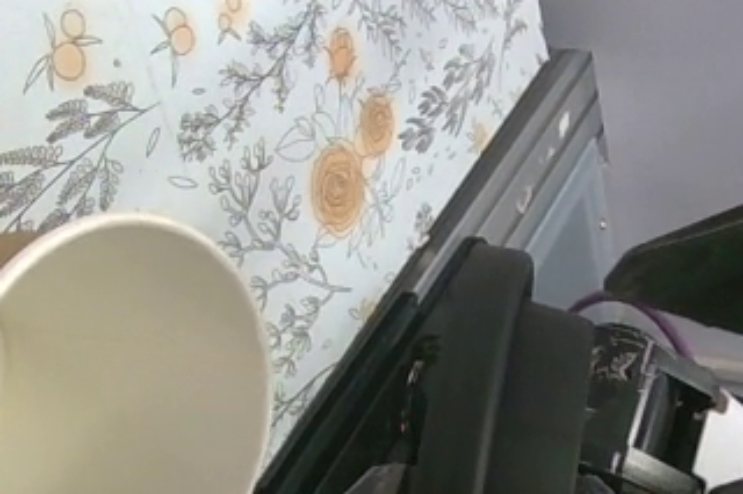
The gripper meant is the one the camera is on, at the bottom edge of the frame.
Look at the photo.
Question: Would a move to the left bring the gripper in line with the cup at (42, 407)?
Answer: Yes

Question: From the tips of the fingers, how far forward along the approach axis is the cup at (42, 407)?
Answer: ~6 cm

